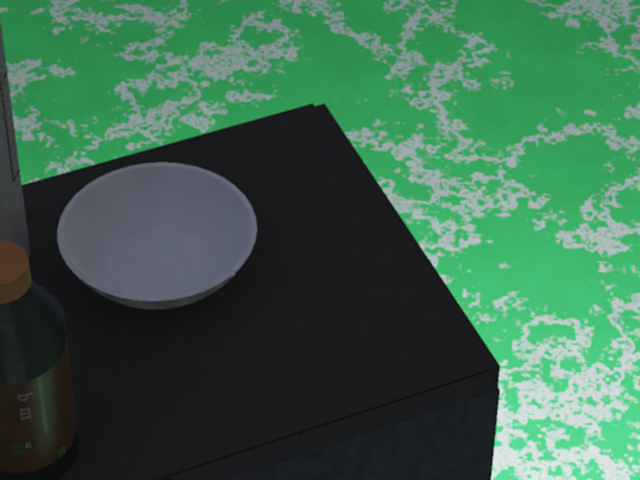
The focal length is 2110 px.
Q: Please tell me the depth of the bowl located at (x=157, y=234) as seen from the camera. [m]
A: 1.21 meters
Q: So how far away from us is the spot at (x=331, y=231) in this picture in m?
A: 1.22 meters
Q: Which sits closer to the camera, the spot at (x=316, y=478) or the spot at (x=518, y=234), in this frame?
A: the spot at (x=316, y=478)
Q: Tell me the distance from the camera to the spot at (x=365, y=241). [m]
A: 1.21 meters
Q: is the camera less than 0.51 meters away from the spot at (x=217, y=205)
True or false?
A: false
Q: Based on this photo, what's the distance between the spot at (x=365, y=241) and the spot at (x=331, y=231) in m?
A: 0.02 meters
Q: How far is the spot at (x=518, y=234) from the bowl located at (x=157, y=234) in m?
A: 0.87 meters
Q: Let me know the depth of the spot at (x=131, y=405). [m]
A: 1.12 meters
